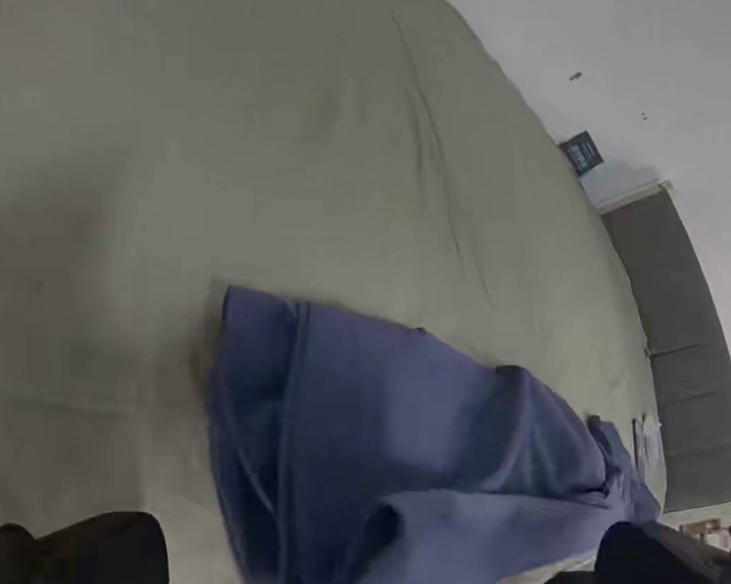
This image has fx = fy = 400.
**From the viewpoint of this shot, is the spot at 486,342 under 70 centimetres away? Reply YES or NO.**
YES

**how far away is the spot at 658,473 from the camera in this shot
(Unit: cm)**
81.5 centimetres or so.

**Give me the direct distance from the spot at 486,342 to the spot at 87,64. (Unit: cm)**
Roughly 30.7 centimetres in a straight line.

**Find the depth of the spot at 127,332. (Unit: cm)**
11.9 centimetres or so.

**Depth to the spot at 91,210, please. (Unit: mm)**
Approximately 122 millimetres.

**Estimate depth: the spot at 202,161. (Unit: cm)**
That's 16.5 centimetres.

